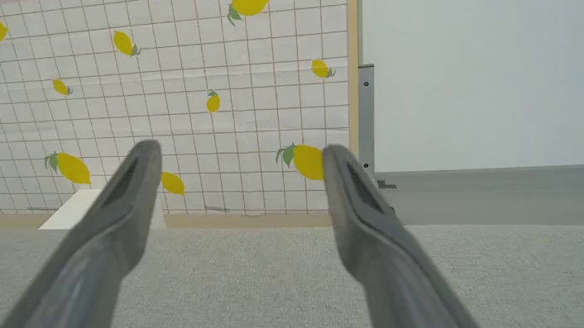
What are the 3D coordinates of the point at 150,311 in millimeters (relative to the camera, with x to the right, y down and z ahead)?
(-112, 118, 328)

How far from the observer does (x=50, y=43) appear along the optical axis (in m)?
0.813

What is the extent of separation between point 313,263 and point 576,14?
888mm

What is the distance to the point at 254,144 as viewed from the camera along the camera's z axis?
35.37 inches

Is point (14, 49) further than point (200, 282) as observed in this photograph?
Yes

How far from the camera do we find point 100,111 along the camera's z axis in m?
0.884

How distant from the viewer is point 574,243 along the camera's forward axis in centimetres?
40.9

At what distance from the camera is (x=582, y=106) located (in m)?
1.010

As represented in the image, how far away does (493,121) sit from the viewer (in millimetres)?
1034

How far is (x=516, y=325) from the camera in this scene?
316 millimetres

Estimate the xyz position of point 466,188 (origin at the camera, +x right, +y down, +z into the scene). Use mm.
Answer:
(431, 58, 1114)

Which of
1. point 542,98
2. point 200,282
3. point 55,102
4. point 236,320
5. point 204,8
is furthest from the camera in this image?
point 542,98

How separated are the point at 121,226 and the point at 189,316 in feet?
0.887

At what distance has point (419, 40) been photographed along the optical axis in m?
0.954

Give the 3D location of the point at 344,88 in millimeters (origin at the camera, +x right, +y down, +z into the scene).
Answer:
(104, -150, 833)

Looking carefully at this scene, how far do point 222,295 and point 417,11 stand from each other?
0.804 m

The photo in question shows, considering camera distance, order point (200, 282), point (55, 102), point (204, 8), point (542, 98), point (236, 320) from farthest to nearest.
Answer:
1. point (542, 98)
2. point (55, 102)
3. point (204, 8)
4. point (200, 282)
5. point (236, 320)

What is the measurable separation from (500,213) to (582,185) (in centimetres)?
24.5

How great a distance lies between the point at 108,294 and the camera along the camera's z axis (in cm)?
7.2

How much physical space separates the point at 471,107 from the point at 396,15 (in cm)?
28.4

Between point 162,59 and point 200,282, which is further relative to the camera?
point 162,59

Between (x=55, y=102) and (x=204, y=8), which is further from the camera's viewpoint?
(x=55, y=102)

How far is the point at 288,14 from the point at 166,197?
512 mm
